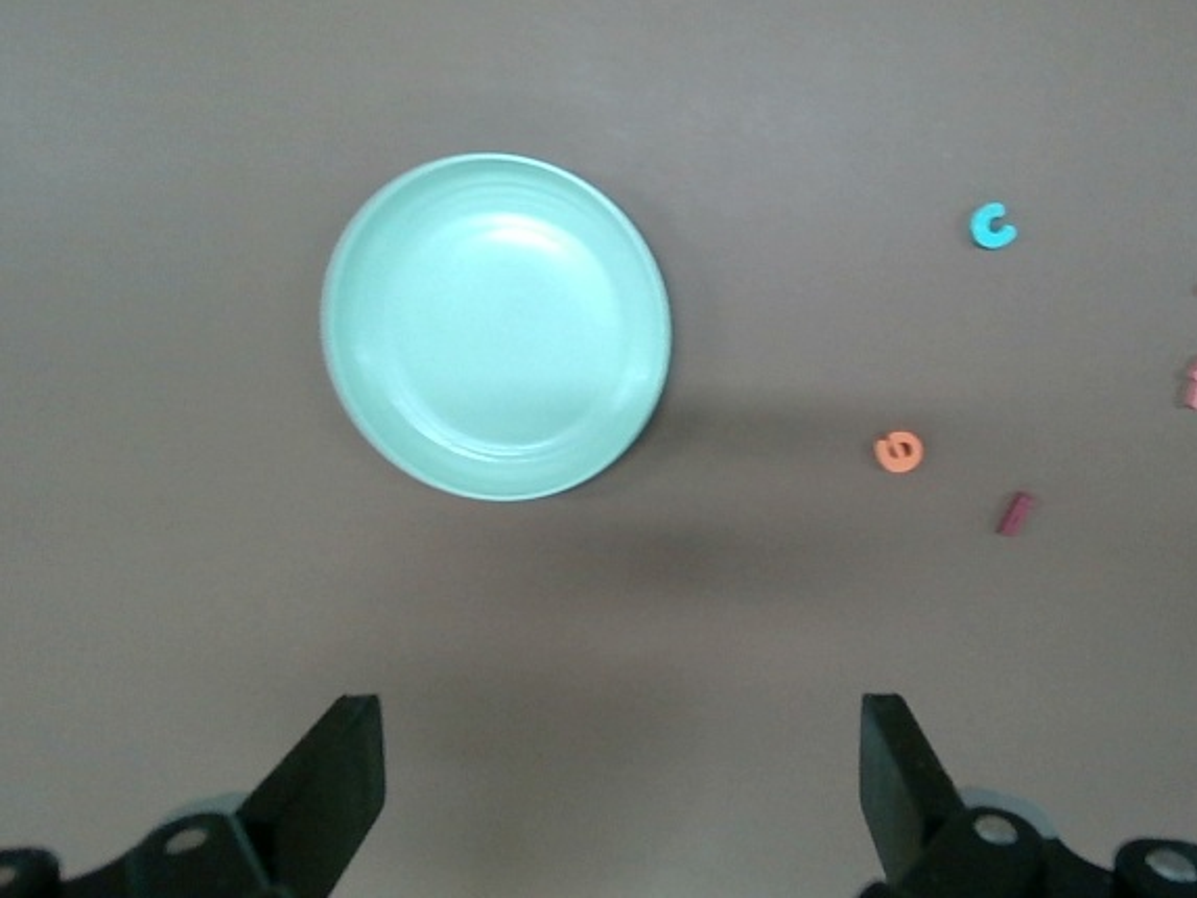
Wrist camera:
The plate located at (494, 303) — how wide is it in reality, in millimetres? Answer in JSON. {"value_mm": 199}
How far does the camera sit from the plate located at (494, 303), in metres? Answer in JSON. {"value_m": 0.478}
